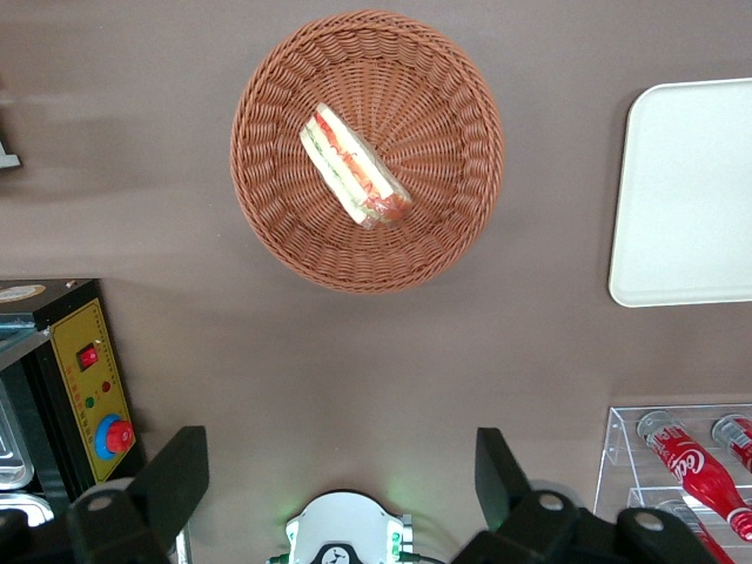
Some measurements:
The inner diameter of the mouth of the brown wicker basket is 10.7 in.
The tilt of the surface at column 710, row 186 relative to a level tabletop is 0°.
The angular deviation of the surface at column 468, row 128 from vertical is 28°.
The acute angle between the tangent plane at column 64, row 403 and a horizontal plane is 72°.
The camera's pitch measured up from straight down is 20°.
